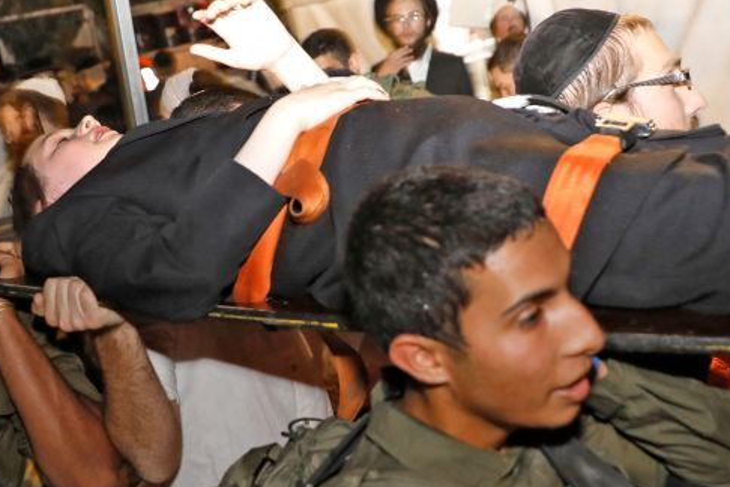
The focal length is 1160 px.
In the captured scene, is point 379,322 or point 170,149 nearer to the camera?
point 379,322

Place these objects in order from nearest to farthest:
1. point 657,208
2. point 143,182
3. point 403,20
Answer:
point 657,208
point 143,182
point 403,20

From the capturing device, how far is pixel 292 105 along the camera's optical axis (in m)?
2.28

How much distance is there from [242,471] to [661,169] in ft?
2.97

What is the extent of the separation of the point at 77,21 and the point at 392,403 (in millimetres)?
6586

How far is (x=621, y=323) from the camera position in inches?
77.2

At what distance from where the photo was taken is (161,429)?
2677mm

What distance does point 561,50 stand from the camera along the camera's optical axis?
3.02 m

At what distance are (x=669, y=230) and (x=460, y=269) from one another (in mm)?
515

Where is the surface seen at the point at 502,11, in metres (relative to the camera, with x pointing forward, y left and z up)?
(6.32, -0.74, 1.25)

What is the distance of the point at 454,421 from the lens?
5.83 ft

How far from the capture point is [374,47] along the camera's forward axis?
677 centimetres

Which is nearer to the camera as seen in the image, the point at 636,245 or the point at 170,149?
the point at 636,245

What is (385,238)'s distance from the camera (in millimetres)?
1712

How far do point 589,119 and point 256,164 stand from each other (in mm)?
667

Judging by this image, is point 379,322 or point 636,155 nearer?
point 379,322

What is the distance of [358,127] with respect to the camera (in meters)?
2.25

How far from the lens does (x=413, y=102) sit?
232 cm

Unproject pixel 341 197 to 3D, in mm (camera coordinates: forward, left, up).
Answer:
(2190, 45, 86)

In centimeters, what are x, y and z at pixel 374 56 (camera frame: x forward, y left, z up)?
(679, -5, 109)

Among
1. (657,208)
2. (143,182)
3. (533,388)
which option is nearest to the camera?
(533,388)

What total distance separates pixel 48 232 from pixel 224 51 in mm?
693

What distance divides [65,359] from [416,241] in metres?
1.39
